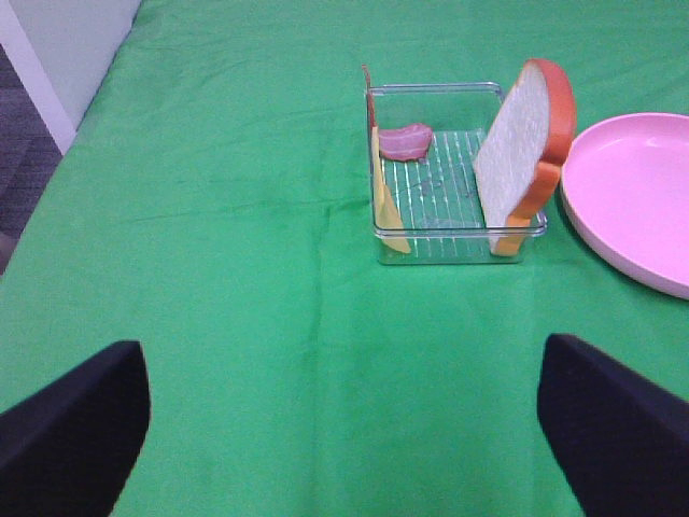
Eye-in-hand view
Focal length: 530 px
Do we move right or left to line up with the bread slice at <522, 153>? right
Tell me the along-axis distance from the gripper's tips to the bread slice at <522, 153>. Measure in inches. 11.5 inches
